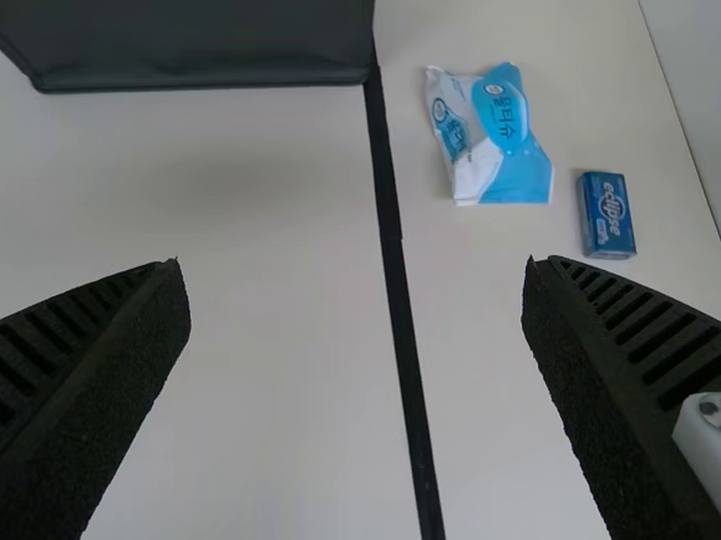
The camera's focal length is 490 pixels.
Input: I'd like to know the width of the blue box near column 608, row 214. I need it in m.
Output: 0.042 m
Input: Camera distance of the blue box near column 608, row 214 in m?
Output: 0.430 m
